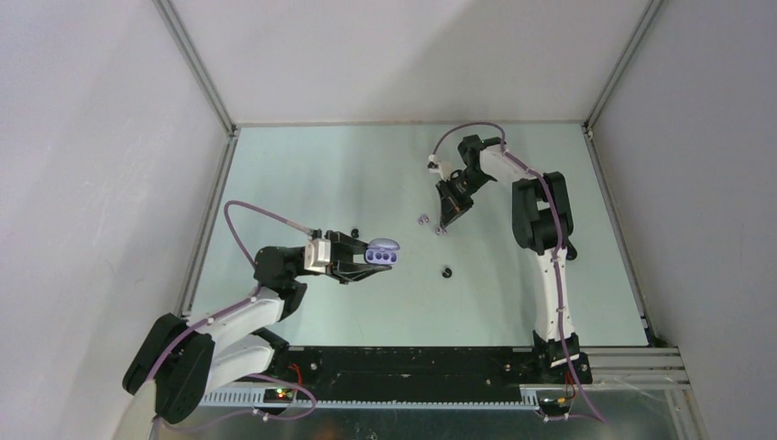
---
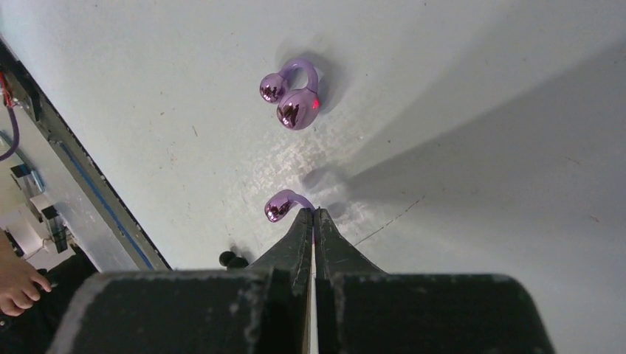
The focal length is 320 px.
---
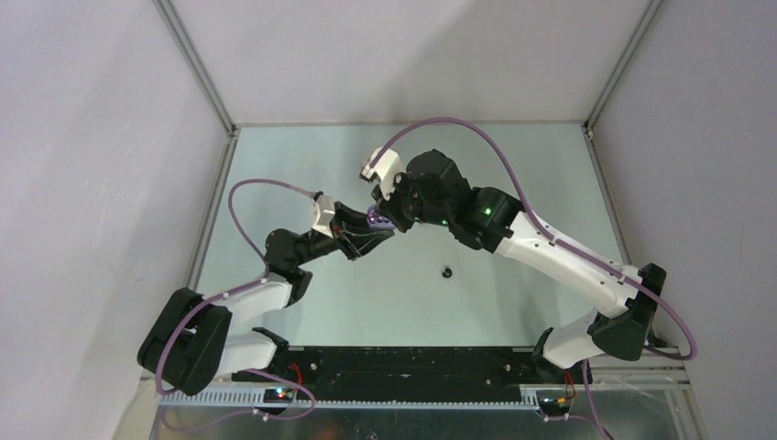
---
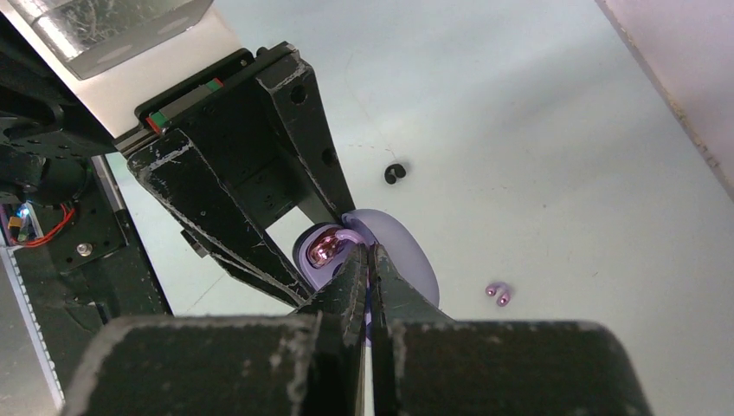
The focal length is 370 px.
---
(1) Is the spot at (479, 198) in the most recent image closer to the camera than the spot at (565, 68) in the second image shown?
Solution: Nope
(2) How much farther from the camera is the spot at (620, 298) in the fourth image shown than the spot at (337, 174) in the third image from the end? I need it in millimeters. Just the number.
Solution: 314
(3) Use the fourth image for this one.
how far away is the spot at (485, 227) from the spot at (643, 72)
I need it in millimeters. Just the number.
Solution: 346
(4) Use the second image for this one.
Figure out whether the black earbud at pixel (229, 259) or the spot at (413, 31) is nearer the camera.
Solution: spot at (413, 31)
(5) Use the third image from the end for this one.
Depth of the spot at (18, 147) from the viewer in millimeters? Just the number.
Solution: 674
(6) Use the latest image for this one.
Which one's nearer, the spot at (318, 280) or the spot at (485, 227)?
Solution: spot at (318, 280)
